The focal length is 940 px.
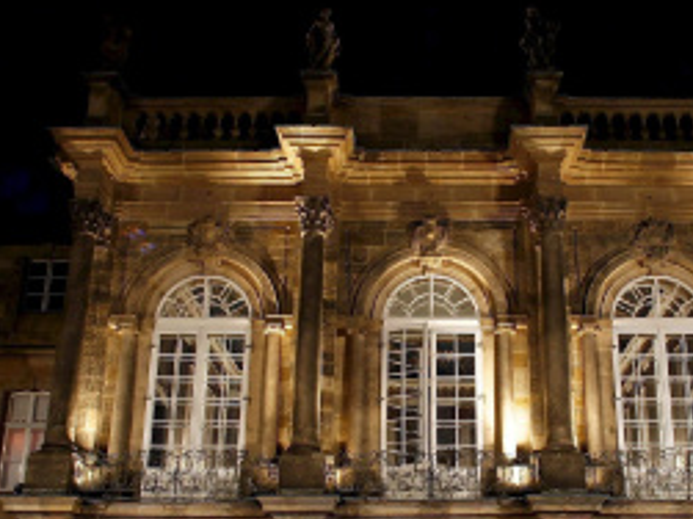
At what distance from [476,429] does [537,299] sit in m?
2.85

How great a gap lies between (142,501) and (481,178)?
9273 millimetres

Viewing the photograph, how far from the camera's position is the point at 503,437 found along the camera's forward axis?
1748 cm

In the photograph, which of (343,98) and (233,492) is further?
(343,98)

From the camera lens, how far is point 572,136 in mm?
18394

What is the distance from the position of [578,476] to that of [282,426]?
5.66 meters

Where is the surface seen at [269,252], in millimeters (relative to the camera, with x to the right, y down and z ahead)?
(-1532, -109, 19502)

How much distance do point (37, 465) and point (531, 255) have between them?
400 inches

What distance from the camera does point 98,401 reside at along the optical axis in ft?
60.2

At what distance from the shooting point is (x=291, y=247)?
63.9ft

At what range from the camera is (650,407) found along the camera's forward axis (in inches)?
703

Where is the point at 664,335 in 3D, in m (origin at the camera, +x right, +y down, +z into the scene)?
(6.43, 1.52, 18.40)

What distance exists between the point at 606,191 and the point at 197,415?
950cm

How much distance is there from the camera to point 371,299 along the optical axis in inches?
747

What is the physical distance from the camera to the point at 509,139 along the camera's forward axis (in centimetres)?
1938

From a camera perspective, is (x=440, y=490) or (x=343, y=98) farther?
(x=343, y=98)

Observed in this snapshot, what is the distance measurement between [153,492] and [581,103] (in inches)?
460

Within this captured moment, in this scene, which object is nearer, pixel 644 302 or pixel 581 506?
pixel 581 506

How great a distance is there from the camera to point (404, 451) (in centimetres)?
1774

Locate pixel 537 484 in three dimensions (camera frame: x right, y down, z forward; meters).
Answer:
(3.46, 4.07, 16.44)

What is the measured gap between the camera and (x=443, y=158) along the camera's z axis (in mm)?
19513
